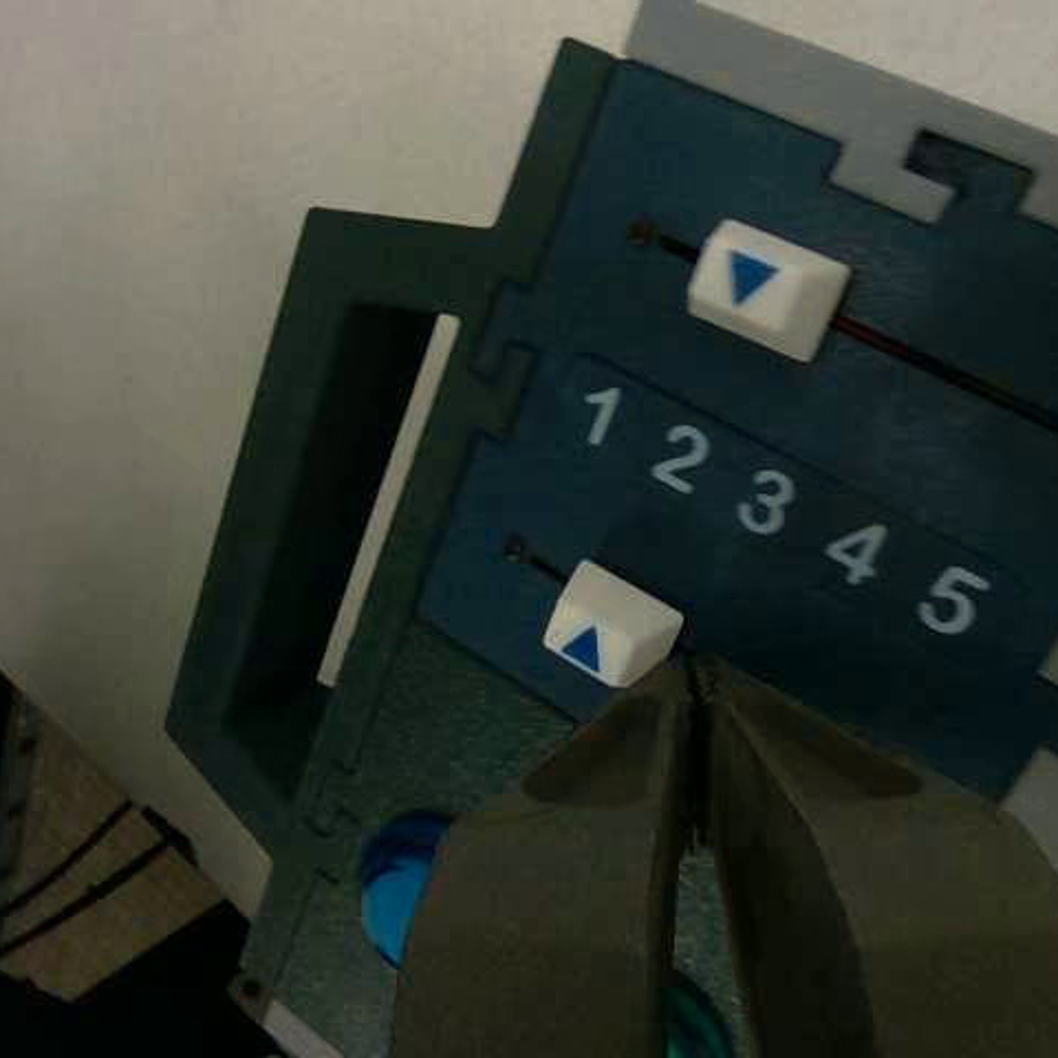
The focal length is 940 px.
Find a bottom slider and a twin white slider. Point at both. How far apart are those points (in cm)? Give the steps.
Bottom slider: at (611, 627), depth ≈ 14.0 cm
Twin white slider: at (768, 289), depth ≈ 12.2 cm
Difference across the image ≈ 5.0 cm
Depth difference = 14.0 - 12.2 = 1.8 cm
Total distance = √(difference across the image² + depth difference²) = √(5.0² + 1.8²) = 5.3 cm
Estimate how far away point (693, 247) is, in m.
0.139
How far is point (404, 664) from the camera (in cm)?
17.3
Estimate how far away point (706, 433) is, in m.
0.143
